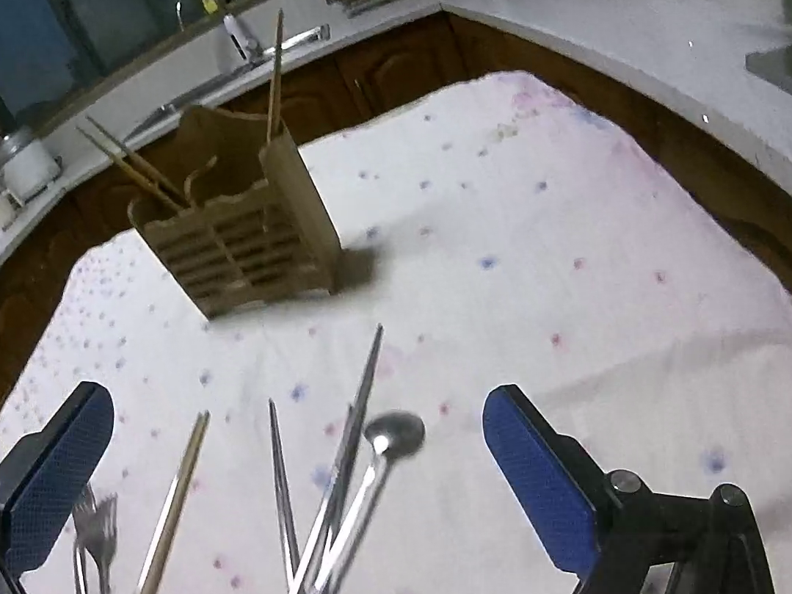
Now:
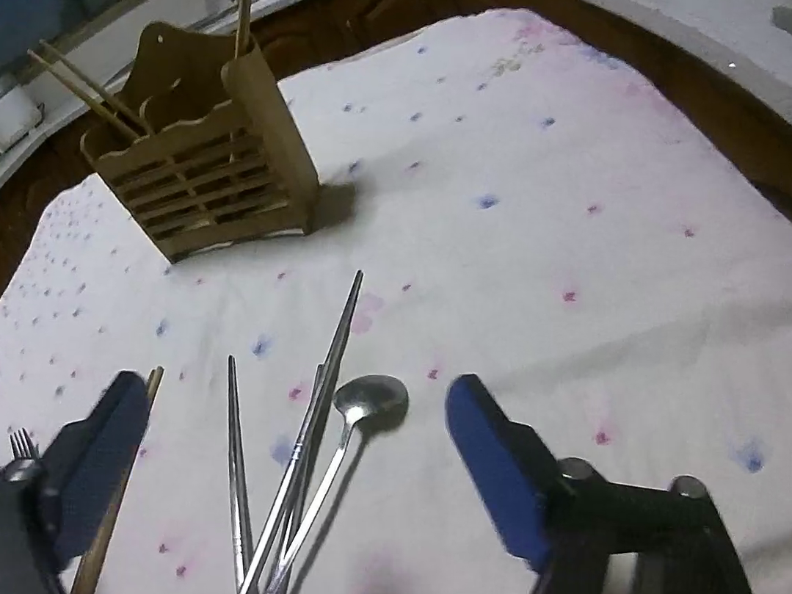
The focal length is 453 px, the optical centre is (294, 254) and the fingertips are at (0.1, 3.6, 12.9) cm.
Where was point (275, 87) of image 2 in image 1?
[301, 161]
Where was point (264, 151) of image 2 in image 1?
[296, 224]
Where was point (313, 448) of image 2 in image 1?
[347, 474]
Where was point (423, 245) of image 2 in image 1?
[435, 300]
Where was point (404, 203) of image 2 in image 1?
[418, 264]
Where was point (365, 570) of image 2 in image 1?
[394, 570]
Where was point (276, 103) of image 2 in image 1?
[304, 179]
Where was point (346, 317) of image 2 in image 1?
[370, 364]
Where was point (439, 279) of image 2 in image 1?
[449, 329]
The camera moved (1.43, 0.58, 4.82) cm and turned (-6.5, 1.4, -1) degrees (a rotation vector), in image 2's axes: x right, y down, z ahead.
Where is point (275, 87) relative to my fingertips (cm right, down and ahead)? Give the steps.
Same point in image 1: (301, 161)
Lens distortion: too large to triangulate
Depth ≈ 32.8 cm
Right of the camera ≈ -1.4 cm
Down from the camera ≈ -12.8 cm
Offset = (right, down, depth) − fingertips = (-1.4, -12.8, 32.8) − (0.1, 3.6, 12.9) = (-1.5, -16.4, 19.9) cm
Would closing now pinch that exact spot? no
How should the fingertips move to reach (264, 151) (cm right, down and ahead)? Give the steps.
Same point in image 1: (296, 224)
Lens distortion: small
Corrected for the turn = (296, 224) rotated by (6.5, -1.4, 1) degrees = (286, 172)
Disparity in x = 286 − 264 = 22 px
Pixels from centre = 286 − 294 = -8 px
Depth = (focal length × move right − pixels from centre × move ahead) ÷ disparity = (453 × 1.43 − (-8) × 4.82) ÷ 22 = (647.79 − (-38.56)) ÷ 22 = 686.35 ÷ 22 = 31.2 cm
Right of the camera = (x − centre x) × depth ÷ focal length = (264 − 294) × 31.2 ÷ 453 = -2.1 cm
Down from the camera = (y − centre y) × depth ÷ focal length = (151 − 254) × 31.2 ÷ 453 = -7.1 cm
Offset = (right, down, depth) − fingertips = (-2.1, -7.1, 31.2) − (0.1, 3.6, 12.9) = (-2.2, -10.7, 18.3) cm
Would closing now pinch that exact spot? no
